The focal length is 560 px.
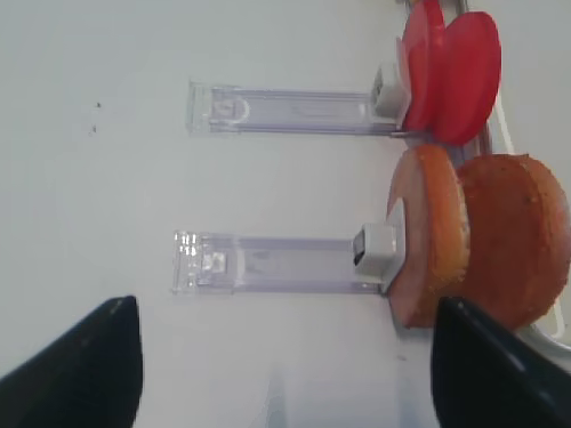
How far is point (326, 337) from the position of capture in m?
0.325

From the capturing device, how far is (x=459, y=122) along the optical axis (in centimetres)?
33.7

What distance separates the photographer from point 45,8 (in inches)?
16.40

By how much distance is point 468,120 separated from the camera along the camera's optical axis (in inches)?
12.99

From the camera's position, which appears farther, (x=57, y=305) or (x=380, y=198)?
(x=380, y=198)

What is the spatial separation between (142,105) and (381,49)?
181 mm

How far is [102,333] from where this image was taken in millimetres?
98

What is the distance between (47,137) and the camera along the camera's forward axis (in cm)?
37.0

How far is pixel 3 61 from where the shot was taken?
0.394 m

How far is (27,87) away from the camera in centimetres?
38.6

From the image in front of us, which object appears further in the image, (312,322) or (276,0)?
(276,0)

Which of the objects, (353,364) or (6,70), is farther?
(6,70)

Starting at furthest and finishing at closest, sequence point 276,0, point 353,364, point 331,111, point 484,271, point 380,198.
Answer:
point 276,0, point 331,111, point 380,198, point 353,364, point 484,271

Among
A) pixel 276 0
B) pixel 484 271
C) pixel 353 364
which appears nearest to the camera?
pixel 484 271

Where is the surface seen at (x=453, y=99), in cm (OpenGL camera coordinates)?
(10.2, 6.9, -33.6)

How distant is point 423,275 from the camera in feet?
0.854

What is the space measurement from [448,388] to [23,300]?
0.280 m

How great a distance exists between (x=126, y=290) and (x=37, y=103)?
5.95 inches

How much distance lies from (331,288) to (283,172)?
0.274 feet

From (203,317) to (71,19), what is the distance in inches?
9.81

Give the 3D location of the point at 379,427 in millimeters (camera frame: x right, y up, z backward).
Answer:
(51, -114, -308)

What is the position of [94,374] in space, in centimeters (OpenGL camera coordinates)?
(-3.2, -2.7, -9.5)

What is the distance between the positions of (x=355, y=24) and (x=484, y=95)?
146 mm
